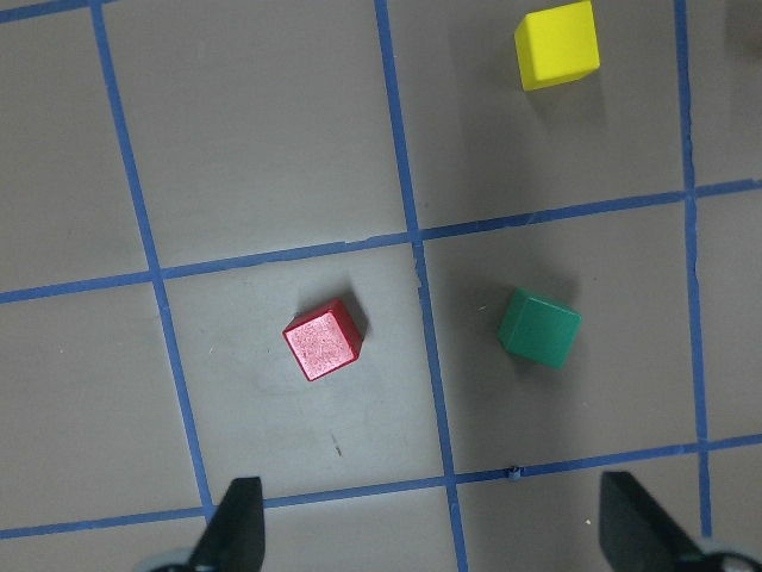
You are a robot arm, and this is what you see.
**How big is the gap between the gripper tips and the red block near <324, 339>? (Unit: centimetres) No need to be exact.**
About 31 centimetres

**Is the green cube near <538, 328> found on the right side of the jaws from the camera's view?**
Yes

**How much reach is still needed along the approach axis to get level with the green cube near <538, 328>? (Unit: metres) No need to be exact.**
About 0.30 metres

